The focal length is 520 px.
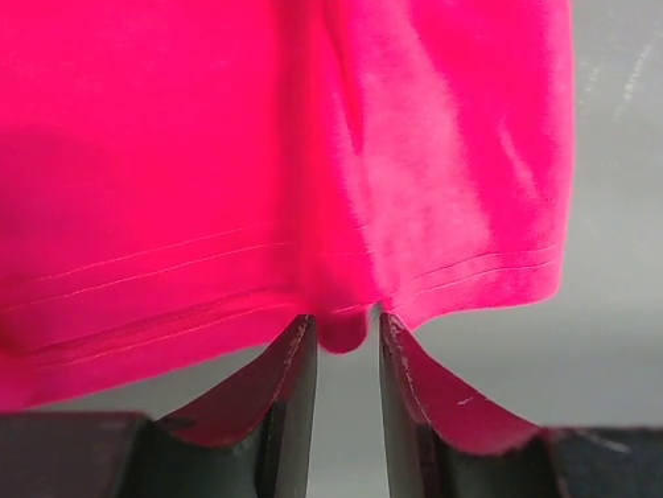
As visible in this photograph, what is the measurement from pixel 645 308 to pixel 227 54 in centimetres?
20.1

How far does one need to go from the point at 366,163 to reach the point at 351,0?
0.04 meters

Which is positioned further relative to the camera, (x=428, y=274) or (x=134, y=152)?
(x=428, y=274)

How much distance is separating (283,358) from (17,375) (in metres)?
0.09

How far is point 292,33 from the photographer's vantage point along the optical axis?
0.414ft

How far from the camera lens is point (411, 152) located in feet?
0.48

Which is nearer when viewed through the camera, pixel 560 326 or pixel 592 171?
pixel 592 171

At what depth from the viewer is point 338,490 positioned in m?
0.22

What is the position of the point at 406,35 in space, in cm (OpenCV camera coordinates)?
(1.8, -5.3, 12.7)

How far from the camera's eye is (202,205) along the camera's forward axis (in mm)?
141

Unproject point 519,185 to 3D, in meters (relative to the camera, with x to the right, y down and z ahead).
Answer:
(0.058, -0.019, 0.157)

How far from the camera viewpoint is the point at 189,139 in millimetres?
132

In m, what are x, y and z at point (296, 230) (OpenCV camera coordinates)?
(-0.010, -0.005, 0.152)

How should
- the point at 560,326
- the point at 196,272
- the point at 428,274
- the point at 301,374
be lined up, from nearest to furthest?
1. the point at 301,374
2. the point at 196,272
3. the point at 428,274
4. the point at 560,326

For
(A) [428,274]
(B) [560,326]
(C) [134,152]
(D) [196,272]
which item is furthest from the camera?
(B) [560,326]

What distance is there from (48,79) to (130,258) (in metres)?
0.05

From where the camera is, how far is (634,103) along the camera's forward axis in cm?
16.8

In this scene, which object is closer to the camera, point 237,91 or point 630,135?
point 237,91

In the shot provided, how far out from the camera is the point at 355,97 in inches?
5.13

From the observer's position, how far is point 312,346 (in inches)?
4.87

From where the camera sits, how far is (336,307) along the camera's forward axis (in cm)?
16.1

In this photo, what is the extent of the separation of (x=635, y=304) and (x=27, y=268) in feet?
0.74

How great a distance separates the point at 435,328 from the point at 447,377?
0.308 ft
